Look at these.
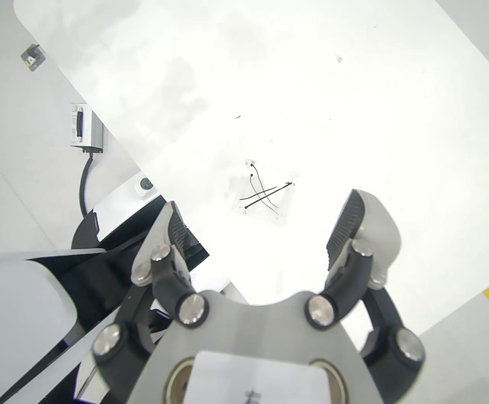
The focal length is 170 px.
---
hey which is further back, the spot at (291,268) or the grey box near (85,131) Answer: The grey box near (85,131)
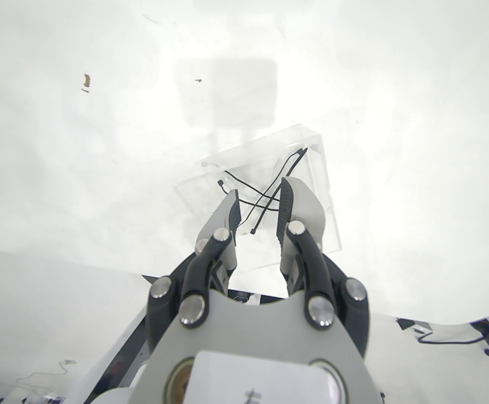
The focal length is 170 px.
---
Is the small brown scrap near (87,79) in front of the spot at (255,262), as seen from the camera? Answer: Yes
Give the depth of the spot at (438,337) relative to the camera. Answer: Approximately 63.3 in
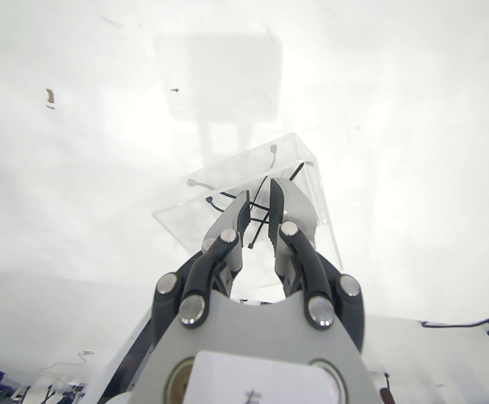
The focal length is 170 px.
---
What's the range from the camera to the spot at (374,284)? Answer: Approximately 8.1 in
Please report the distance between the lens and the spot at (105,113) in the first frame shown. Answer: Approximately 13.2 in
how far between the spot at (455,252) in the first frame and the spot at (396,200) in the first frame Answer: Approximately 5.4 in
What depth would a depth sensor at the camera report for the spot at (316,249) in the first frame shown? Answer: Approximately 12.6 in
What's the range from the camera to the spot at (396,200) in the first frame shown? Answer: Approximately 12.1 in
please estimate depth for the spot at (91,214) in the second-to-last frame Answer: Approximately 6.9 in
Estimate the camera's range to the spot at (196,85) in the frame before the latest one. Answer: Approximately 4.7 in
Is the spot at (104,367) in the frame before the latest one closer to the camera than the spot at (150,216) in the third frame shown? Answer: No
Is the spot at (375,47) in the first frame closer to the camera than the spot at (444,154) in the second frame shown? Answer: No
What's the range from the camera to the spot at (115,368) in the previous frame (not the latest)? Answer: Approximately 13.0 in
